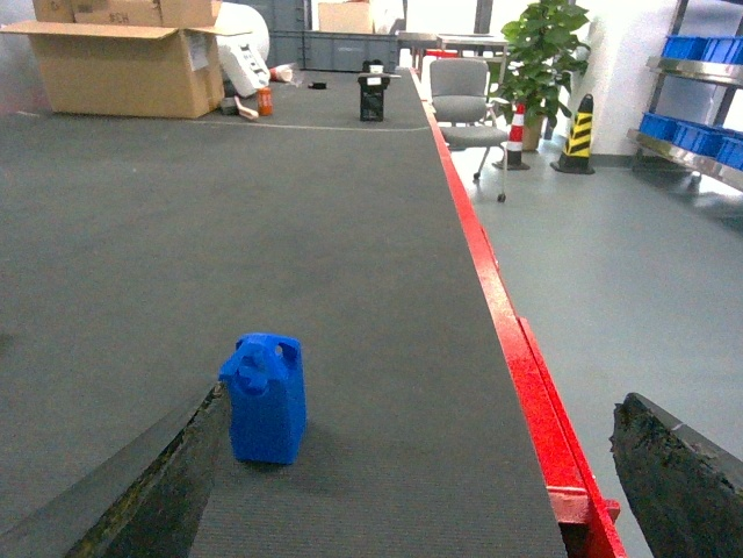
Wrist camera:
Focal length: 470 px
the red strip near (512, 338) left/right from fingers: Right: 0.125 m.
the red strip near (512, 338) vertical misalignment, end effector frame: Down: 0.223 m.
